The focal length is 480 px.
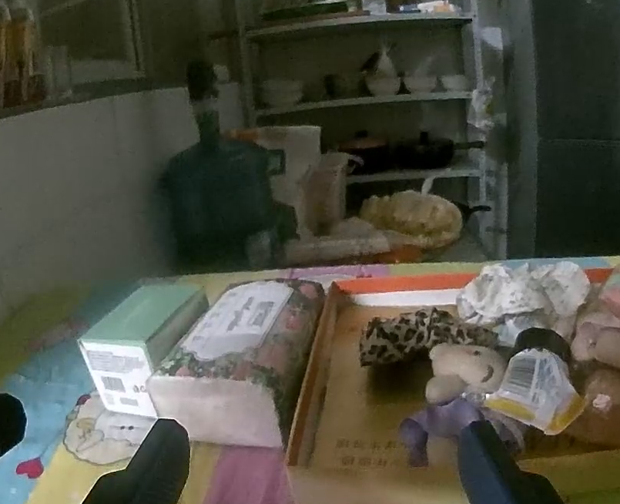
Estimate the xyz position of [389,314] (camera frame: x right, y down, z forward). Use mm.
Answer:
(69, 54, 411)

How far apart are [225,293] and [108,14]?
105.2 cm

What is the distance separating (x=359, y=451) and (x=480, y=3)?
236.8cm

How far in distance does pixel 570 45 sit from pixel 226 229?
1531 millimetres

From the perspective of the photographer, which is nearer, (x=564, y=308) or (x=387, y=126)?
(x=564, y=308)

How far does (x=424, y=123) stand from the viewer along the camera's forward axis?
2.200 meters

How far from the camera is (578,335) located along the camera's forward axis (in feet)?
0.877

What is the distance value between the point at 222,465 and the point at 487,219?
214.5 cm

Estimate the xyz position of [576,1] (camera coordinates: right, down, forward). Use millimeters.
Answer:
(1035, -1030, 1487)

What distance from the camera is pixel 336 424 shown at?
0.950 feet

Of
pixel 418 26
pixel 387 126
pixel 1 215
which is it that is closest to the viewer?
pixel 1 215

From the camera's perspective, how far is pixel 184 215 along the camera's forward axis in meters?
1.126

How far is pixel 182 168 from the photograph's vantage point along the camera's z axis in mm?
1094

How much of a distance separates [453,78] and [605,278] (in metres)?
1.758

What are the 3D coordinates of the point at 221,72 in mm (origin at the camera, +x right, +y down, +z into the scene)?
(-349, -712, 1760)

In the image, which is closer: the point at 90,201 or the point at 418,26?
the point at 90,201

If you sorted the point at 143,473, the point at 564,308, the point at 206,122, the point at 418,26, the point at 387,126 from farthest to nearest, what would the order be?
the point at 387,126
the point at 418,26
the point at 206,122
the point at 564,308
the point at 143,473

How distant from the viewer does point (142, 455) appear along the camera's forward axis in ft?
0.310

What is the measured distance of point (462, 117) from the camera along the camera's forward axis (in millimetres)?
2168

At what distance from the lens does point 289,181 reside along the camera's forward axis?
4.773ft

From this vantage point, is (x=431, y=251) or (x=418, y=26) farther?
(x=418, y=26)

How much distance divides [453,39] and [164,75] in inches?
55.44

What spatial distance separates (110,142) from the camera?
0.891 metres
